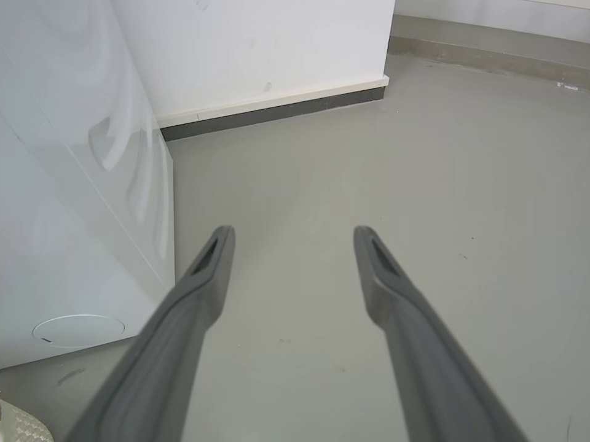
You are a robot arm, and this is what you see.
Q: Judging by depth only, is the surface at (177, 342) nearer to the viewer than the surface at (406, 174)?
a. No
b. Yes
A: b
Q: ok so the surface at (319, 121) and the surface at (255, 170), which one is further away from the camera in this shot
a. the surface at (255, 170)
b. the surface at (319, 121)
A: b
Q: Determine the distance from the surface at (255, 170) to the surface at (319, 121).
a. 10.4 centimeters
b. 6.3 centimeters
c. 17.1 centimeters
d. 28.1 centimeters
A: d
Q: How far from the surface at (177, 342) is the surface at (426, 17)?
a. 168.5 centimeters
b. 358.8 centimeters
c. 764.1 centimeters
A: a
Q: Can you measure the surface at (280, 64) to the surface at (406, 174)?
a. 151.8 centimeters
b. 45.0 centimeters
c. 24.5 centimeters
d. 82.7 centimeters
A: b
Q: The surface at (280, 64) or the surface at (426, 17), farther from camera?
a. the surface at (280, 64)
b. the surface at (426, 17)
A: b
